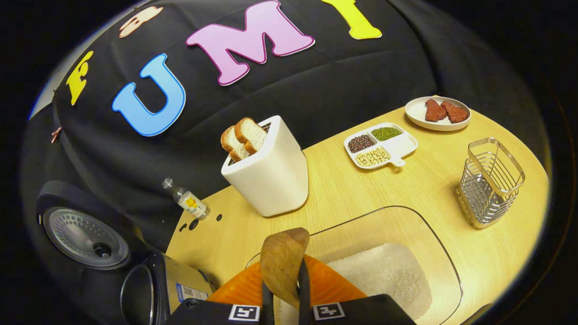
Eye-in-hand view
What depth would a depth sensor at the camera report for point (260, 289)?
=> around 3.0 in
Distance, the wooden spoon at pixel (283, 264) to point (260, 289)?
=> around 0.9 in
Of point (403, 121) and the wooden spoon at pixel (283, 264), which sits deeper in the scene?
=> point (403, 121)
